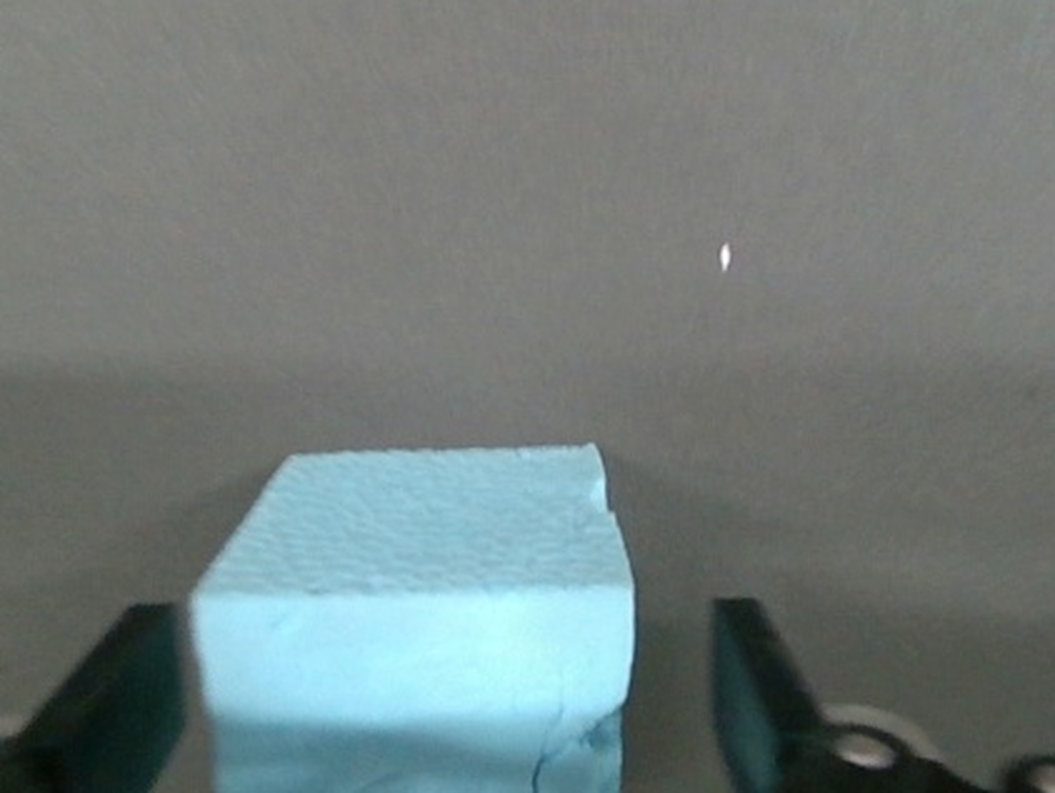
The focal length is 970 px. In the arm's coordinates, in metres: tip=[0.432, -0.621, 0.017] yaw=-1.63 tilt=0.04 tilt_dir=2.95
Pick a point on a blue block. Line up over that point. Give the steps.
Blue block: pixel (416, 671)
Spot straight below the gripper: (449, 670)
Gap right in the image ≈ -0.002 m
Gap up in the image ≈ 0.017 m
Image right, in the arm's axes = (cos(yaw), sin(yaw)) = (cos(-1.63), sin(-1.63)) = (-0.059, -0.998)
Image up, in the arm's axes = (-sin(yaw), cos(yaw)) = (0.998, -0.059)
Move = gap right * image right + gap up * image up = -0.002 * (-0.059, -0.998) + 0.017 * (0.998, -0.059) = (0.017, 0.001) m
Goal = tip + move = (0.432, -0.621) + (0.017, 0.001) = (0.449, -0.620) m
Length of the move = sqrt(0.017^2 + 0.001^2) = 0.017 m
Lined up to begin with (within 0.02 m)? 0.017 < 0.02, so yes
